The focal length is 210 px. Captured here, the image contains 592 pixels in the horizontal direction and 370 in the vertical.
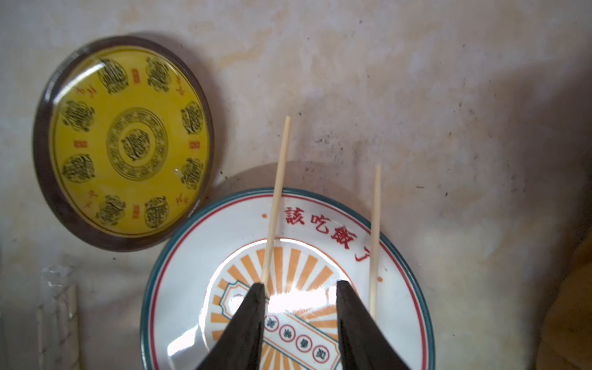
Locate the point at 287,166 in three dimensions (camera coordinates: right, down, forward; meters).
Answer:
(-0.008, -0.012, 0.164)

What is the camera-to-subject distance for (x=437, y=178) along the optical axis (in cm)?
15.3

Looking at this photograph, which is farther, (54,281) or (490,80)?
(54,281)

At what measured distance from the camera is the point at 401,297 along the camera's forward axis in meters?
0.139

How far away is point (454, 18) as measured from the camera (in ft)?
0.495

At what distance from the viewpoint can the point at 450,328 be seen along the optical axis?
0.153 meters

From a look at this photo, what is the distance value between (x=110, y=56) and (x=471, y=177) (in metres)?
0.292

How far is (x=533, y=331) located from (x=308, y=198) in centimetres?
18.2

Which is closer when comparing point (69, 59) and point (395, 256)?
point (395, 256)

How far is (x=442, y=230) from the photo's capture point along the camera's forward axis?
6.01 inches

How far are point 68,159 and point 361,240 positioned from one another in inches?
9.84

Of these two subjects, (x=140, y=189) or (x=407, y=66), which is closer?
(x=407, y=66)

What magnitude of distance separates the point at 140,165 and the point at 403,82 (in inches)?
8.68

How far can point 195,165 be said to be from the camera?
0.164 meters

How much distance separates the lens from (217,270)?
0.545 ft

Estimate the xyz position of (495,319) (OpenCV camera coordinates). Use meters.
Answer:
(0.142, 0.093, 0.149)

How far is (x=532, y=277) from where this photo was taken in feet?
0.480

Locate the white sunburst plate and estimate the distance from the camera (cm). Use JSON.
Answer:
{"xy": [192, 255], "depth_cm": 16.3}
